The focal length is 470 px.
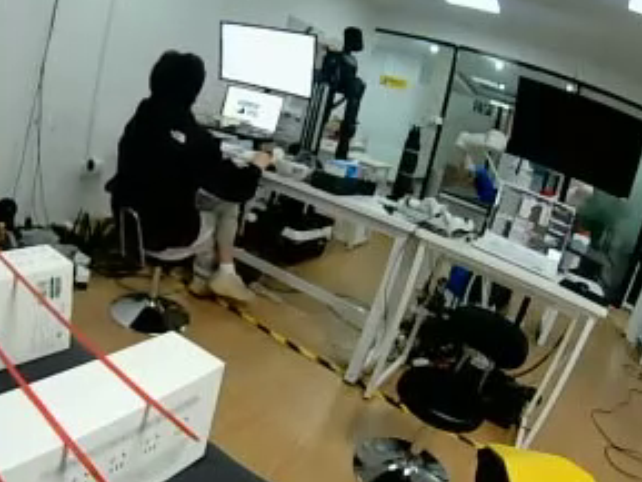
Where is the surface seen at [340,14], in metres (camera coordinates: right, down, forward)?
(0.343, -2.643, 5.077)

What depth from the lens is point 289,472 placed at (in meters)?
1.41

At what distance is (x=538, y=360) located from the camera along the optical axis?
2.92m

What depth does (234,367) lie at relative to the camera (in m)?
1.89

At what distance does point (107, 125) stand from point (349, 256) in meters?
2.15

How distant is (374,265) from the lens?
380.7 cm

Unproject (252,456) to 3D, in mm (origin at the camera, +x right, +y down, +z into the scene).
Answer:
(-202, 712, 1424)

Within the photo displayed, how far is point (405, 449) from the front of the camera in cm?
161.7

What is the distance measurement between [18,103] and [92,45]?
0.62 meters

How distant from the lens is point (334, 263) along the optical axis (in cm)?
363.0

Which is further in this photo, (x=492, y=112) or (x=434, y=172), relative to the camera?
(x=434, y=172)

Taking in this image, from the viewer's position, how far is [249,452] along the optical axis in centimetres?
144.3

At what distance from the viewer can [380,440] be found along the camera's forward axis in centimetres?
166.5

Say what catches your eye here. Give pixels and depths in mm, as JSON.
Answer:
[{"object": "boxes", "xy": [45, 469], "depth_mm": 216}]

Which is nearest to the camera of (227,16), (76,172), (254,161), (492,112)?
(254,161)

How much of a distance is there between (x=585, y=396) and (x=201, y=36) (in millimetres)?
3705

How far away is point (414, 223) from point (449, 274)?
5.086ft

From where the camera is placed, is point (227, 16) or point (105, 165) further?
point (227, 16)
